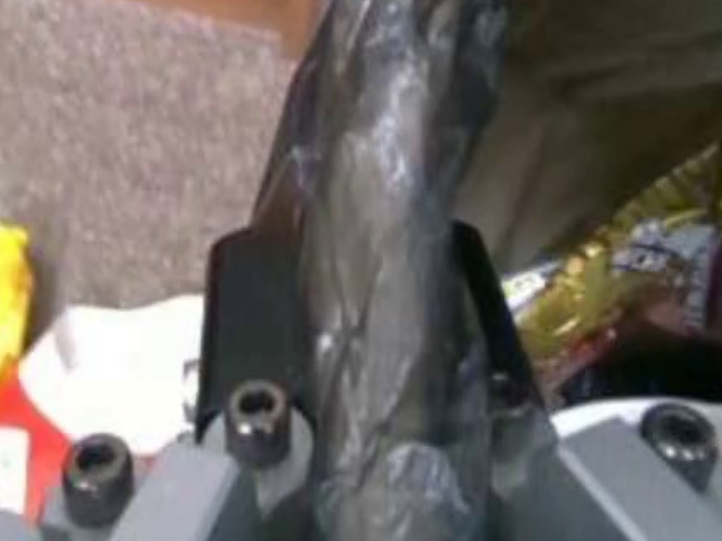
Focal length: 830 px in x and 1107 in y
how far past pixel (371, 408) is pixel (46, 150), depth-wise
Give it in centimeters.

30.5 cm.

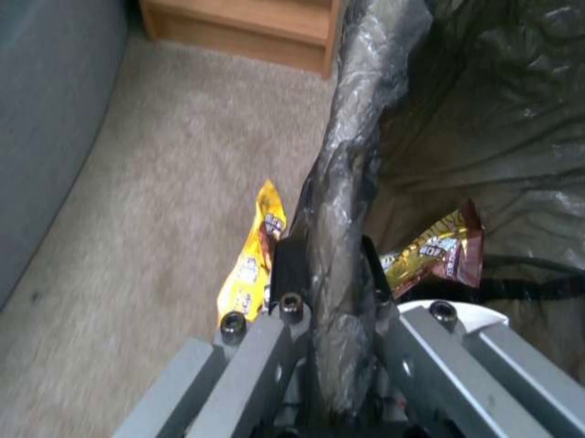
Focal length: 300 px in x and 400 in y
how far past pixel (154, 238) is pixel (229, 104), depth-wise
Give it in centimeters.

12.7 cm.

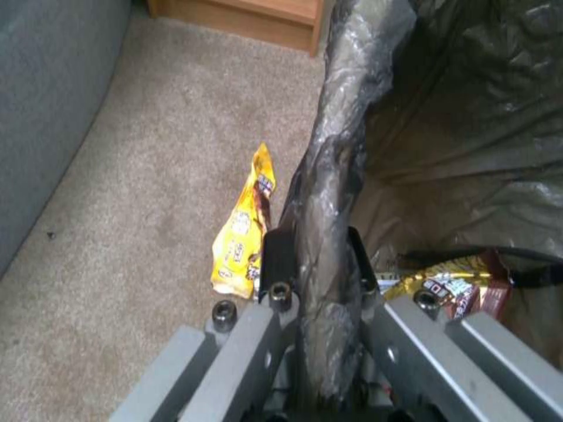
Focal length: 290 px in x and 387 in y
how far past pixel (227, 367) is pixel (99, 66), depth-wise
Give it in centimeters.

45.8 cm.

